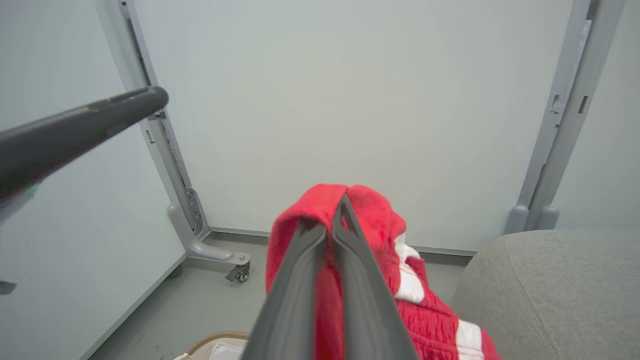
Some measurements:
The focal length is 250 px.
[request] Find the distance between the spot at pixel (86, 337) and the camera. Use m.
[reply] About 0.493 m
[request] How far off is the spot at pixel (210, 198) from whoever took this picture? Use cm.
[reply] About 81.8 cm
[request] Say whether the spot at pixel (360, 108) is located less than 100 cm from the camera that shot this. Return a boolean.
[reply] True
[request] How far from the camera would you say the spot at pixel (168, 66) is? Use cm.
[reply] About 63.6 cm
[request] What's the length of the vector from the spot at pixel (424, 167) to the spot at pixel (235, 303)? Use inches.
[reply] About 24.7 in
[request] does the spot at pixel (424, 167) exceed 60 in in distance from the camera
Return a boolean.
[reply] False
